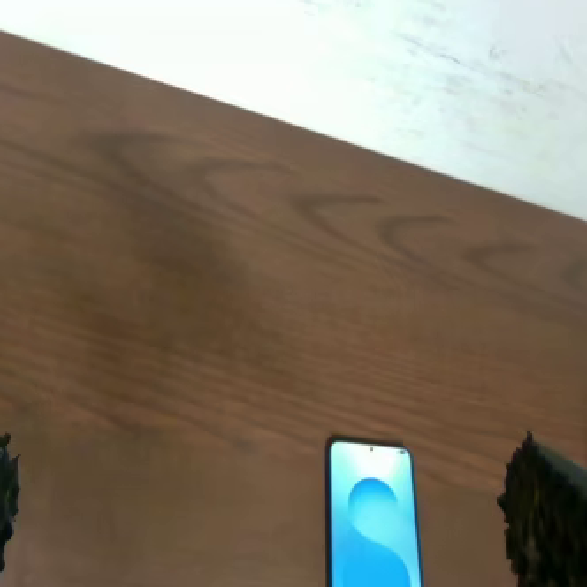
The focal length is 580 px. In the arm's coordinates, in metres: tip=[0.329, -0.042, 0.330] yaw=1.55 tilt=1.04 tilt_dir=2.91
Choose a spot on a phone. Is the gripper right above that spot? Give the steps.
Phone: pixel (370, 469)
Where the gripper would land: (83, 577)
Offset right in the image ≈ 0.207 m
Offset up in the image ≈ 0.083 m
Image right, in the arm's axes = (cos(yaw), sin(yaw)) = (cos(1.55), sin(1.55)) = (0.021, 1.000)
Image up, in the arm's axes = (-sin(yaw), cos(yaw)) = (-1.000, 0.021)
Move = offset right × image right + offset up × image up = 0.207 × (0.021, 1.000) + 0.083 × (-1.000, 0.021) = (-0.079, 0.209) m
Goal = tip + move = (0.329, -0.042) + (-0.079, 0.209) = (0.250, 0.167) m
Length of the move = √((-0.079)² + 0.209²) = 0.223 m
Lined up (within 0.02 m)? 0.223 ≥ 0.02, so no
